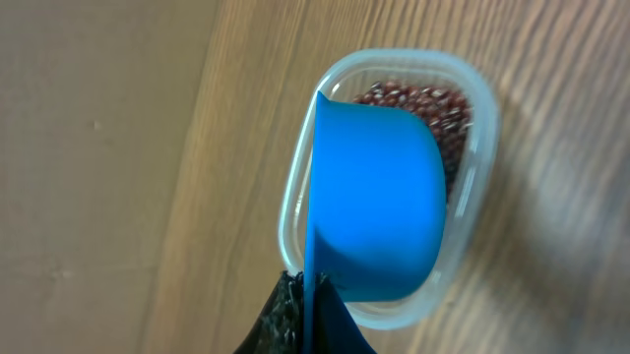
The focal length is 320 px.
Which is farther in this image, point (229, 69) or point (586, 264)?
point (229, 69)

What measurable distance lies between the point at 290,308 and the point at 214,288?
35.4 cm

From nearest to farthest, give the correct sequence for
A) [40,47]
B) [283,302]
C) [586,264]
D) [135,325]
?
[283,302]
[586,264]
[40,47]
[135,325]

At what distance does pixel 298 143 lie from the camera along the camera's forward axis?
0.735ft

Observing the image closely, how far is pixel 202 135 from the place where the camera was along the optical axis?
432 millimetres

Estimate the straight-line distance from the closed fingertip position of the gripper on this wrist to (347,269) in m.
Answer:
0.01

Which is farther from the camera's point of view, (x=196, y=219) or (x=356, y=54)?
(x=196, y=219)

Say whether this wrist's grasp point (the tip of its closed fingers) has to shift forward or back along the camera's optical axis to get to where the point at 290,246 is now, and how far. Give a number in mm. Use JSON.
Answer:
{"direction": "forward", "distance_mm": 127}

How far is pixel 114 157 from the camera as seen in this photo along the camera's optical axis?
0.40 metres

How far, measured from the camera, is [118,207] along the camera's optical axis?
1.368 feet

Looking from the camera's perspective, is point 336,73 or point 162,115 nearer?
point 336,73

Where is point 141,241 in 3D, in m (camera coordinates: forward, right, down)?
(0.451, -0.243, 0.094)

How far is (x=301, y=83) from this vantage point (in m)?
0.33

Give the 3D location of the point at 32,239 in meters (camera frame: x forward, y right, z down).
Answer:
(0.358, -0.317, 0.073)

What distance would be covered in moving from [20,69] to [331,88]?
32.1cm

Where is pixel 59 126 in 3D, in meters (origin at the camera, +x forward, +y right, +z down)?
(0.349, -0.279, -0.054)

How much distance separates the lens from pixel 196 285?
0.41 meters

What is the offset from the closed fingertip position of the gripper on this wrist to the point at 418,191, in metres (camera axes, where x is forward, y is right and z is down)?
(0.003, 0.033, -0.030)

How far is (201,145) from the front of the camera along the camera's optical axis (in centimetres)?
43.1

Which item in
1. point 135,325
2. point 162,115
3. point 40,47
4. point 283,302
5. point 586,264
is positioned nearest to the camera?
point 283,302

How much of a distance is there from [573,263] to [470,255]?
0.06 metres

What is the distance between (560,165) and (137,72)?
433 mm

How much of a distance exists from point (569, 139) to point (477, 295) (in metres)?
0.11

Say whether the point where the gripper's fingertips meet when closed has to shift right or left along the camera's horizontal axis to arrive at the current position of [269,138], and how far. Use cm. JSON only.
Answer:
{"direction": "left", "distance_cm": 4.7}

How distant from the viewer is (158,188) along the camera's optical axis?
0.45m

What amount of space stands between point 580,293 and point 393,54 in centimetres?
17.4

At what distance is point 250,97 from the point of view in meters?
0.38
